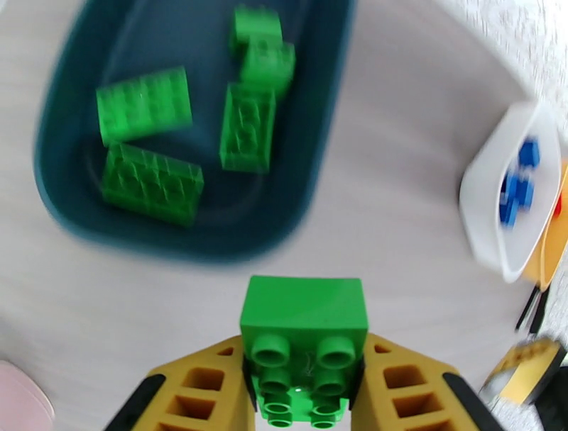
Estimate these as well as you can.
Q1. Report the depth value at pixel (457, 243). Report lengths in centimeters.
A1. 31.8

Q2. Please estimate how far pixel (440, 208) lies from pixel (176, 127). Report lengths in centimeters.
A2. 26.8

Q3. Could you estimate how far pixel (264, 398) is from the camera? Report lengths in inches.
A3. 3.1

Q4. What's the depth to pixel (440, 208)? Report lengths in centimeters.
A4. 29.5

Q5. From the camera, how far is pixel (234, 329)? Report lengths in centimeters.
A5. 22.9

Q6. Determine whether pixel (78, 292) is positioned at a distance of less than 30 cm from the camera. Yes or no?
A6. yes

